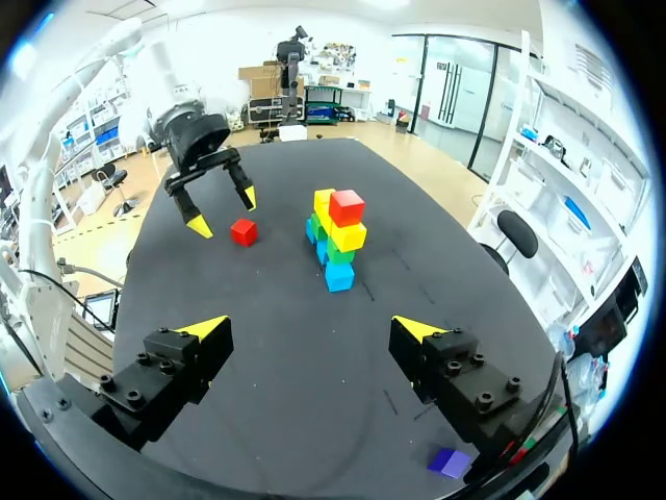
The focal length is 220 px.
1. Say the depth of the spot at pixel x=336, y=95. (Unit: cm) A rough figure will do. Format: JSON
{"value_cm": 353}
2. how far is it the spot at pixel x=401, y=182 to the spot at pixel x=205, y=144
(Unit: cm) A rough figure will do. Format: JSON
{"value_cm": 47}
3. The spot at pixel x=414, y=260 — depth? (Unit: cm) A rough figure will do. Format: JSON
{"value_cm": 34}
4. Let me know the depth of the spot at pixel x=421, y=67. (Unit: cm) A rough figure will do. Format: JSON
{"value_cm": 310}
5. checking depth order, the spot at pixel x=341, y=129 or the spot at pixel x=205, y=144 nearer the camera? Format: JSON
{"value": "spot at pixel x=205, y=144"}
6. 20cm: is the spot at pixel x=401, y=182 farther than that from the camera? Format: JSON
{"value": true}
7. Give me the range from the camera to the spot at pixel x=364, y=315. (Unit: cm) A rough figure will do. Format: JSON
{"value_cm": 27}
